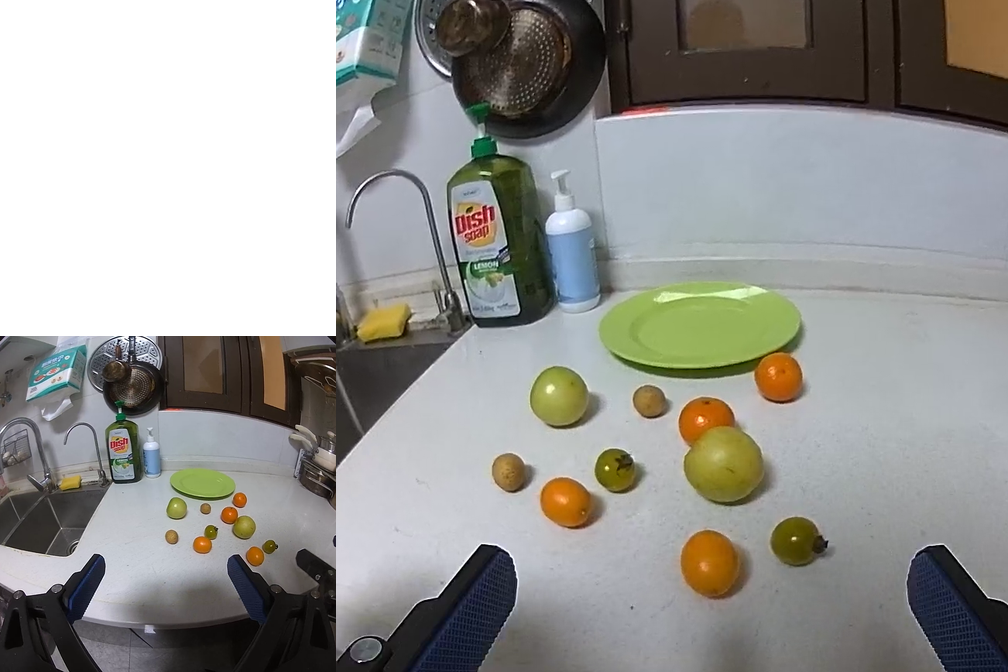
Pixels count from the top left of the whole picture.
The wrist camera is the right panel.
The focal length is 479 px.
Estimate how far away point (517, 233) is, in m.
0.524
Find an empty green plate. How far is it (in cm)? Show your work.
Location: (700, 335)
Opposite edges: (599, 328), (801, 328)
Size in the image = 801 - 599 = 202 px
True size ≈ 22.0 cm
Distance from the camera = focal length × true size / size in the image = 479 × 22.0 / 202 = 52.2 cm
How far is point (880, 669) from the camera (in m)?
0.208
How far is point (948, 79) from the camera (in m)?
0.508
